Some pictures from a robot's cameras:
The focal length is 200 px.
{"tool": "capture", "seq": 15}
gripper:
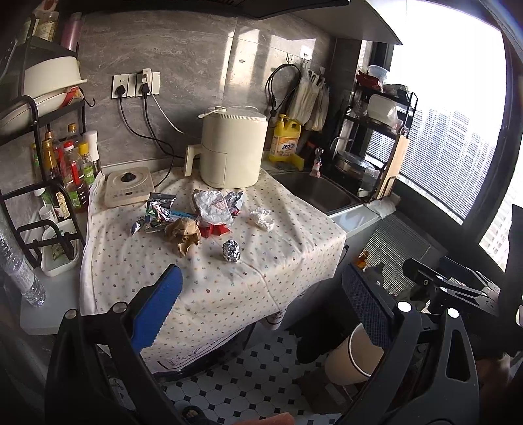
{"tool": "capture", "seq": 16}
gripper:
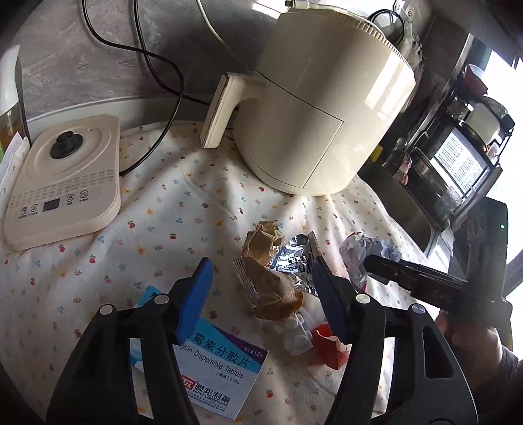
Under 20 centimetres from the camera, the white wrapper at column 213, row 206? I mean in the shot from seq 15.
No.
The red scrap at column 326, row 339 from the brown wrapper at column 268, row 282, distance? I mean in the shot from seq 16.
Approx. 8.0 centimetres.
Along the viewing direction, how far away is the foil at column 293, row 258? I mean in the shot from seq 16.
Approx. 19.6 centimetres.
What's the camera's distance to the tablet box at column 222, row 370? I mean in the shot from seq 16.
Approx. 10.3 centimetres.
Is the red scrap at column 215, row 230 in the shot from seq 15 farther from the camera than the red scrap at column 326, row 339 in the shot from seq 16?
Yes.
